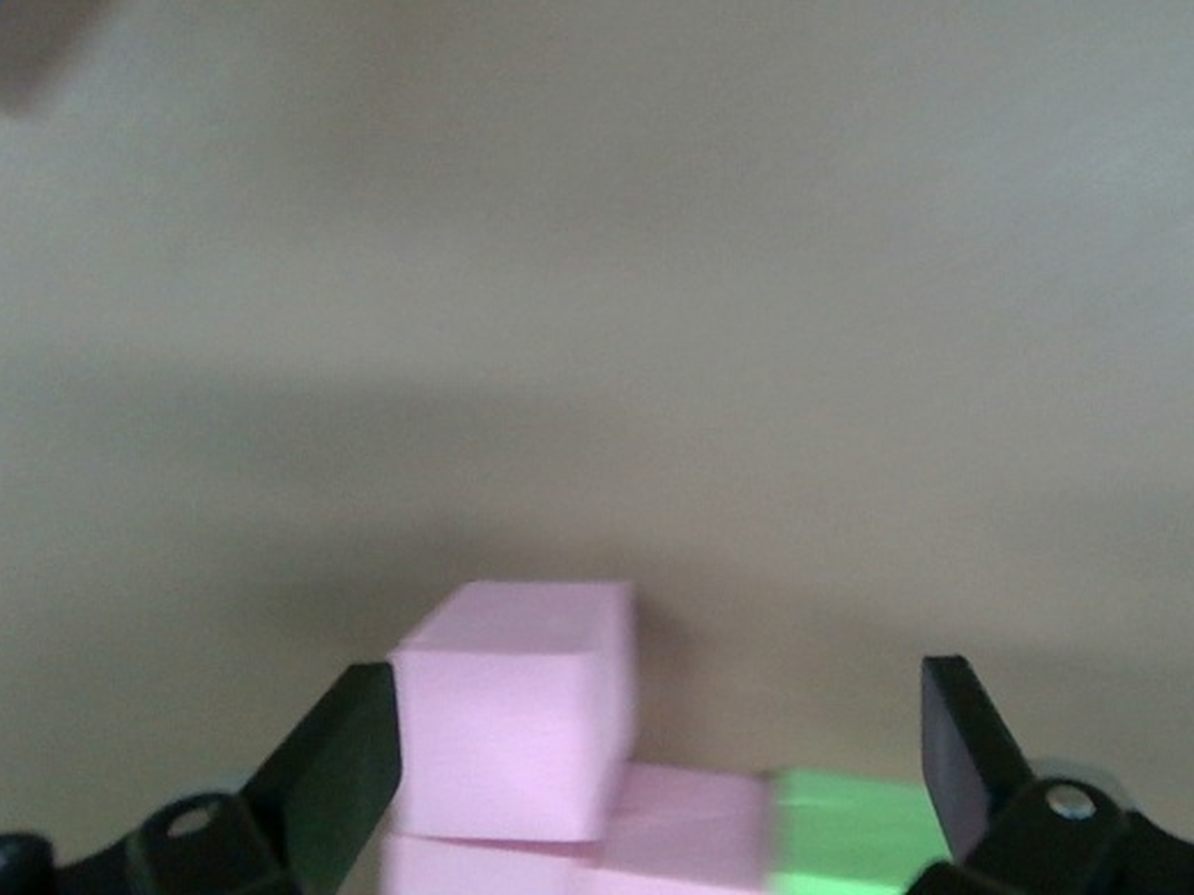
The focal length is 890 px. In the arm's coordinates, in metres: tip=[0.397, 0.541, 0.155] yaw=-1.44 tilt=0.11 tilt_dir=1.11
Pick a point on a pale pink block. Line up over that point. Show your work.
Pale pink block: pixel (686, 831)
Going straight down, the gripper lands at: (726, 485)
Offset right in the picture ≈ -0.012 m
Offset up in the picture ≈ -0.107 m
Picture right, in the arm's axes = (cos(yaw), sin(yaw)) = (cos(-1.44), sin(-1.44)) = (0.130, -0.991)
Picture up, in the arm's axes = (-sin(yaw), cos(yaw)) = (0.991, 0.130)
Move = offset right × picture right + offset up × picture up = -0.012 × (0.130, -0.991) + (-0.107) × (0.991, 0.130) = (-0.108, -0.002) m
Goal = tip + move = (0.397, 0.541) + (-0.108, -0.002) = (0.289, 0.539) m
Length of the move = √((-0.108)² + (-0.002)²) = 0.108 m
Lined up to begin with (within 0.02 m)? 0.108 ≥ 0.02, so no
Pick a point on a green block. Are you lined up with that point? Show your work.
Green block: pixel (856, 836)
Going straight down, the gripper lands at: (726, 485)
Offset right in the picture ≈ 0.044 m
Offset up in the picture ≈ -0.111 m
Picture right, in the arm's axes = (cos(yaw), sin(yaw)) = (cos(-1.44), sin(-1.44)) = (0.130, -0.991)
Picture up, in the arm's axes = (-sin(yaw), cos(yaw)) = (0.991, 0.130)
Move = offset right × picture right + offset up × picture up = 0.044 × (0.130, -0.991) + (-0.111) × (0.991, 0.130) = (-0.104, -0.058) m
Goal = tip + move = (0.397, 0.541) + (-0.104, -0.058) = (0.293, 0.483) m
Length of the move = √((-0.104)² + (-0.058)²) = 0.119 m
Lined up (within 0.02 m)? 0.119 ≥ 0.02, so no
